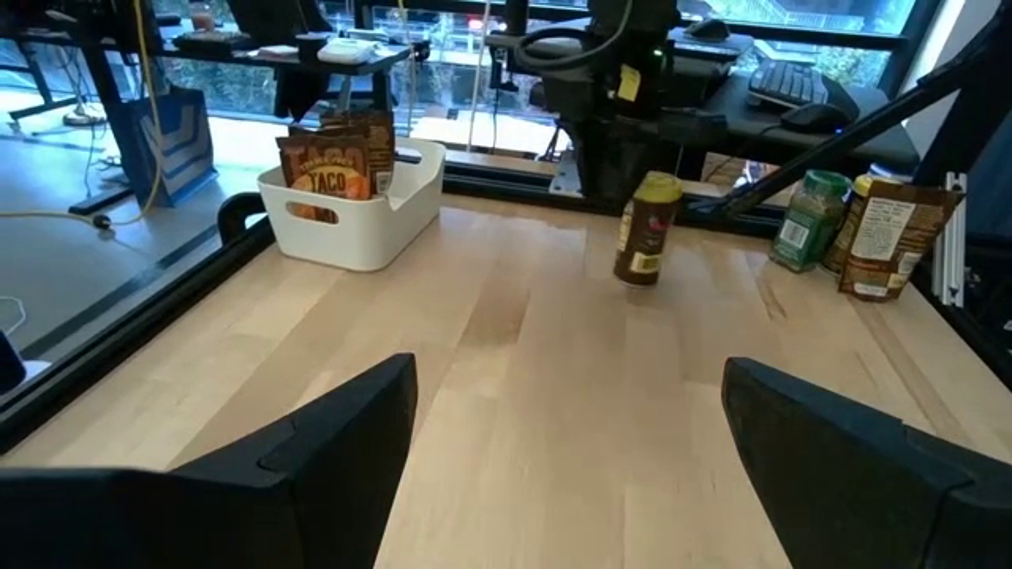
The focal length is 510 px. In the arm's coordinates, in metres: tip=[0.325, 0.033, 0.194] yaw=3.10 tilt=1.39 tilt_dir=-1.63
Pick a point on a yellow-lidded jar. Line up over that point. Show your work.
Yellow-lidded jar: pixel (647, 231)
Where the gripper would land: below the image
Offset right in the image ≈ 0.128 m
Offset up in the image ≈ 0.366 m
Image right, in the arm's axes = (cos(yaw), sin(yaw)) = (cos(3.10), sin(3.10)) = (-0.999, 0.042)
Image up, in the arm's axes = (-sin(yaw), cos(yaw)) = (-0.042, -0.999)
Move = offset right * image right + offset up * image up = 0.128 * (-0.999, 0.042) + 0.366 * (-0.042, -0.999) = (-0.143, -0.360) m
New position = tip + move = (0.325, 0.033) + (-0.143, -0.360) = (0.182, -0.327) m
Length of the move = sqrt((-0.143)^2 + (-0.360)^2) = 0.387 m
Lined up already (within 0.02 m)? 0.387 >= 0.02, so no
